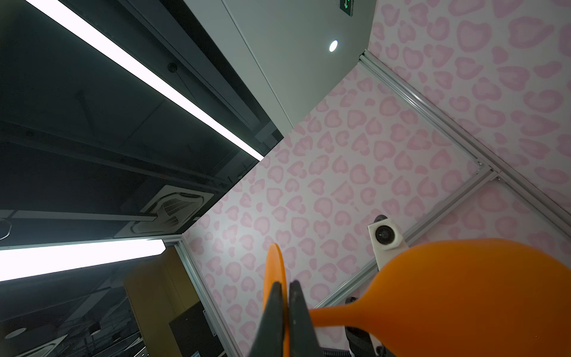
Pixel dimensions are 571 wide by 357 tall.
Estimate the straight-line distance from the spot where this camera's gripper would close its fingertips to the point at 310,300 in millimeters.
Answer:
704

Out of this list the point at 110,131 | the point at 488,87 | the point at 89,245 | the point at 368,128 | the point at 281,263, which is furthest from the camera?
the point at 110,131

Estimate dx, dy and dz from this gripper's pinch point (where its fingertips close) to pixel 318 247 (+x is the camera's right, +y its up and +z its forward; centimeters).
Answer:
(12.8, -17.8, 62.9)

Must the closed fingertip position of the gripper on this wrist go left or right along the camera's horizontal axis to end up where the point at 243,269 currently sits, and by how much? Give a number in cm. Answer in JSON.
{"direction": "left", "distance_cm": 15.7}

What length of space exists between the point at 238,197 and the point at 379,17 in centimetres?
76.2

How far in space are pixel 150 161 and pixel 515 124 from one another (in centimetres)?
269.1

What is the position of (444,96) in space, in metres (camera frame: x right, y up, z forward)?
(0.490, 0.237, 0.608)

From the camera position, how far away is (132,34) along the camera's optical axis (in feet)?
5.58

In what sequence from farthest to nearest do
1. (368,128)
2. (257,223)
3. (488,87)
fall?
(257,223) > (368,128) > (488,87)

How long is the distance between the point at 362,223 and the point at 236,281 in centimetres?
52.3

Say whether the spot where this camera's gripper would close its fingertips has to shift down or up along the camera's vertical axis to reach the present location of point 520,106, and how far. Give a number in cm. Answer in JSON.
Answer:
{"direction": "up", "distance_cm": 20.8}

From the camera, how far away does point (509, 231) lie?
1.896 feet

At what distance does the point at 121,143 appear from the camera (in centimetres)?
236.2

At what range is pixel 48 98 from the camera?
1690 millimetres

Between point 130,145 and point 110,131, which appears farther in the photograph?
point 130,145

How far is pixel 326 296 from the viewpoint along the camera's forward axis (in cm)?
68.8

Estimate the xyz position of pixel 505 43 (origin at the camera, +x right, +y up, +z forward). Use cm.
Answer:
(45.4, 26.2, 40.9)

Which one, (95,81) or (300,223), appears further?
(95,81)

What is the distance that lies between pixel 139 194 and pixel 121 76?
123.0 centimetres

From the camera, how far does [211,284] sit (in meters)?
0.80

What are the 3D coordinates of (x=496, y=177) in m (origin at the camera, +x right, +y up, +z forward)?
(0.632, 0.006, 0.593)

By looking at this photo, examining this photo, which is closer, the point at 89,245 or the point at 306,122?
the point at 89,245

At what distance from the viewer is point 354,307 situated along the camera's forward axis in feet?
0.36

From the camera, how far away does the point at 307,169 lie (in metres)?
0.79

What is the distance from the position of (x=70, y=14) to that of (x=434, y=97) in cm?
161.9

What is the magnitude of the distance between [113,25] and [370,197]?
224.3 cm

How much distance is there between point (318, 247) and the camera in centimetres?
72.4
